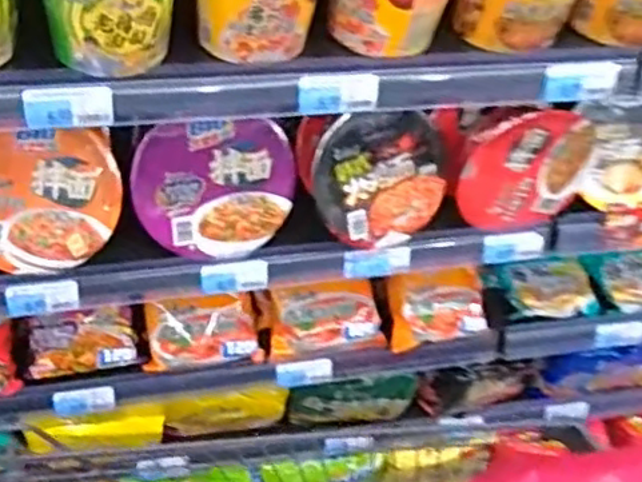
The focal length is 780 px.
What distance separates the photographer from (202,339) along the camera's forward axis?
1.06 meters

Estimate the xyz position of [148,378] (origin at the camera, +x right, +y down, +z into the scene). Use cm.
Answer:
(-23.7, 18.9, 106.0)

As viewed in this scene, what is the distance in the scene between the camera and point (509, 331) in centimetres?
118.5

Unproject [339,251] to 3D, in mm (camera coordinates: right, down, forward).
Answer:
(21, 13, 941)

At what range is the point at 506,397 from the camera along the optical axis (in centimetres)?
132.7

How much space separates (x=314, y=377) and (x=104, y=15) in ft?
2.10

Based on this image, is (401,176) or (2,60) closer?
(2,60)

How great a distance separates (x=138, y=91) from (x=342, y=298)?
0.50m

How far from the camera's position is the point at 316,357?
1119mm

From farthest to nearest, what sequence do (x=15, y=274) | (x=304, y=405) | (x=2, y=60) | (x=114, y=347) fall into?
(x=304, y=405), (x=114, y=347), (x=15, y=274), (x=2, y=60)

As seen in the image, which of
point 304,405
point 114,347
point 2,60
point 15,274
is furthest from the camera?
point 304,405

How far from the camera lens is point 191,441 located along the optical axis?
1186 millimetres

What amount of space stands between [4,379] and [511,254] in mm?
672

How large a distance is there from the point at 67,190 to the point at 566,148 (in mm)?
578

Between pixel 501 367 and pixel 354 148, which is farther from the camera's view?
pixel 501 367

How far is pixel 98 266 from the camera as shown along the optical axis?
0.88 meters

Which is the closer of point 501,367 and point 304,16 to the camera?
point 304,16

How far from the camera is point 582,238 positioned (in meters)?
1.05

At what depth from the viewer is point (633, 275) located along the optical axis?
124.1 centimetres

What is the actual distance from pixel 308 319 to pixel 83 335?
31.0 cm

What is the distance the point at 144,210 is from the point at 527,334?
2.050ft

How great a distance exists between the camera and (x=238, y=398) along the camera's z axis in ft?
3.84

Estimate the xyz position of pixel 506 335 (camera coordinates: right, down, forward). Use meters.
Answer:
(0.273, 0.141, 1.187)
